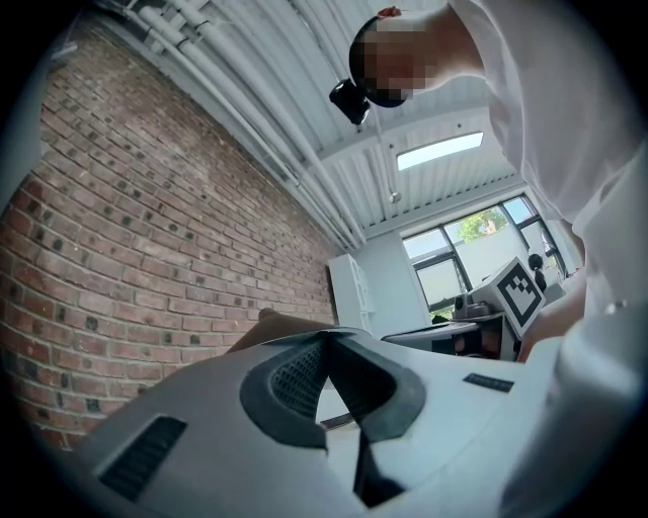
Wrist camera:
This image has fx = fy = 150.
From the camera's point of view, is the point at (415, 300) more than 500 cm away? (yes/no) No.
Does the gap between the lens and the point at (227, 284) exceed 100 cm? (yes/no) No.
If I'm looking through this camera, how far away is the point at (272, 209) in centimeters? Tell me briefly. 117 cm, roughly.
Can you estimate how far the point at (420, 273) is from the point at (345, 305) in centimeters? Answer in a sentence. They're about 199 cm apart.
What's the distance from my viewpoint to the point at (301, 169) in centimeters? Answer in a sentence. The point at (301, 169) sits about 132 cm away.
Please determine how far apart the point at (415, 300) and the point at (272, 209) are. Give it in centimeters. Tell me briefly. Looks like 245 cm.
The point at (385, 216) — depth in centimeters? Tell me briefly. Looks like 278 cm.
